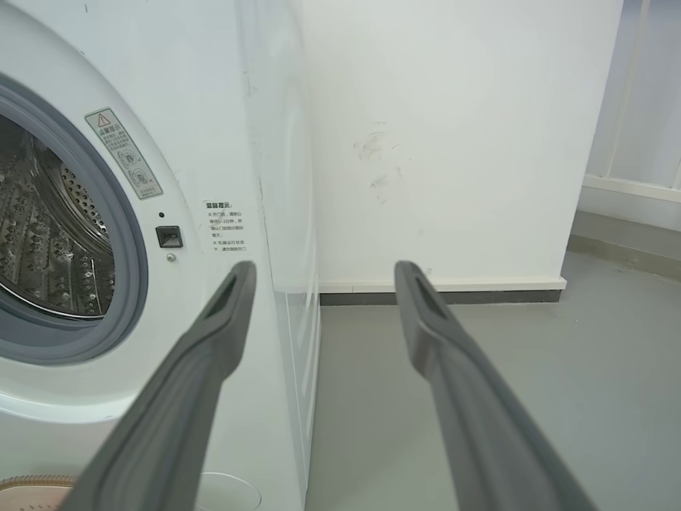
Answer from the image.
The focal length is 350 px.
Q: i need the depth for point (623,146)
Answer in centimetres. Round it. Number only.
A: 129
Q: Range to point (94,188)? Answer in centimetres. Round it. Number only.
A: 31
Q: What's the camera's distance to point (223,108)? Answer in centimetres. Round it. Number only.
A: 26
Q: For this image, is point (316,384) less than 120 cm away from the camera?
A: Yes
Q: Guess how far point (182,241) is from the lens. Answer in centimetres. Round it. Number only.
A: 34
